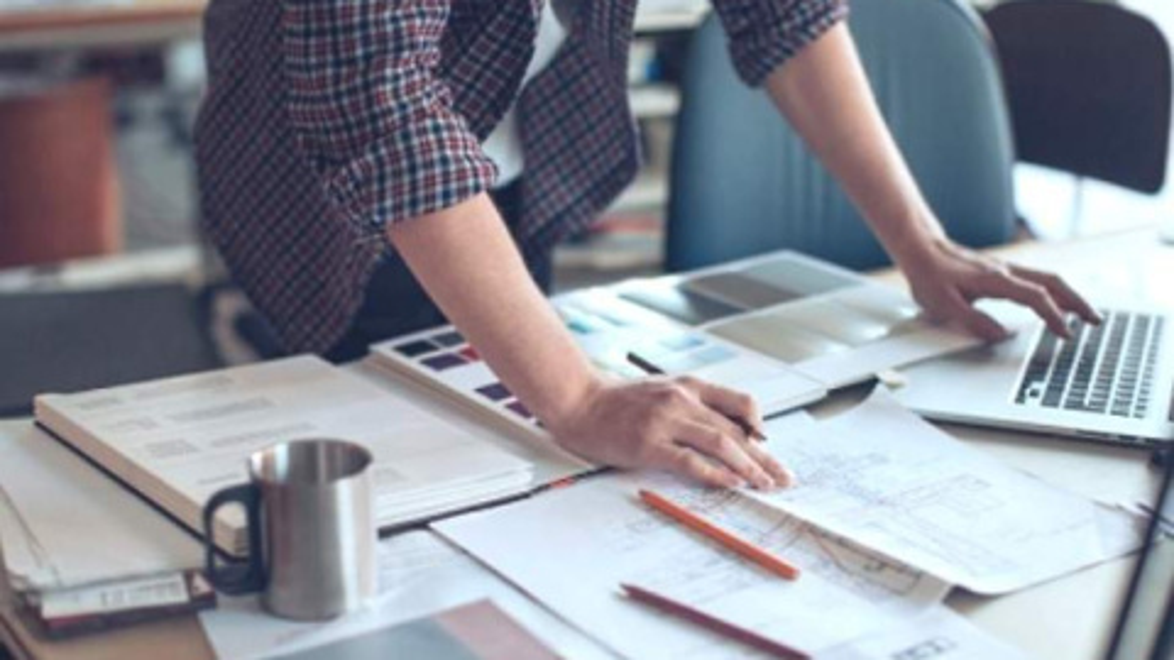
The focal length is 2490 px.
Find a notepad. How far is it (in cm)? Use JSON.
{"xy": [265, 414], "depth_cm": 165.2}
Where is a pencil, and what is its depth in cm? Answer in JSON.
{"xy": [720, 536], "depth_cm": 151.5}
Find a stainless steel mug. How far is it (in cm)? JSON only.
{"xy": [302, 529], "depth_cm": 141.7}
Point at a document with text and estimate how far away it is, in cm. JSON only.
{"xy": [940, 504], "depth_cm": 157.4}
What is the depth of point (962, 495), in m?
1.592
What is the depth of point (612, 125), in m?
1.999
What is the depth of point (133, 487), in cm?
156.8
